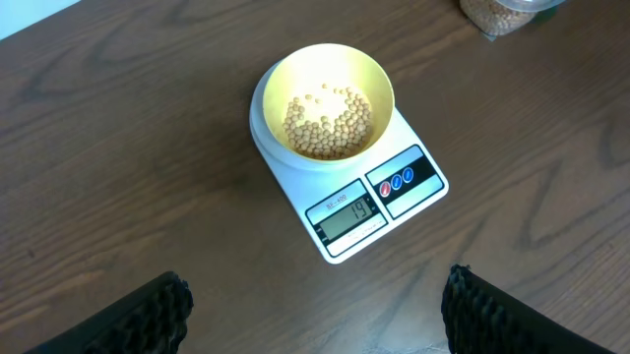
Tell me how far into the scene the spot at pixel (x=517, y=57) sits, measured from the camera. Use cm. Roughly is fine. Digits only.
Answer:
39
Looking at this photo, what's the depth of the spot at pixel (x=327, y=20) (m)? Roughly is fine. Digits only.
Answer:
0.42
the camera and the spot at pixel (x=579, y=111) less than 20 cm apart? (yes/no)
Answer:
no
